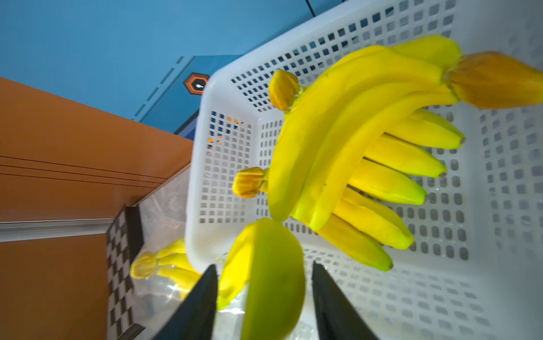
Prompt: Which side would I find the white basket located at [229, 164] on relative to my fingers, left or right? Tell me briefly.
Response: I'd say left.

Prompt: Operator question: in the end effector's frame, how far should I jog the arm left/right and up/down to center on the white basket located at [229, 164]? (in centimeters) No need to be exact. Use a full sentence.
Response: It's 6 cm to the left and 5 cm down in the gripper's frame.

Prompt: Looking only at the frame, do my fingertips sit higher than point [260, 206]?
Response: No.

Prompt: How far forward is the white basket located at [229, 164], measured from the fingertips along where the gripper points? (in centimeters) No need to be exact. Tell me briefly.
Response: The white basket located at [229, 164] is 22 cm ahead.

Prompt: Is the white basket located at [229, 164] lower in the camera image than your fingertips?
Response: No.

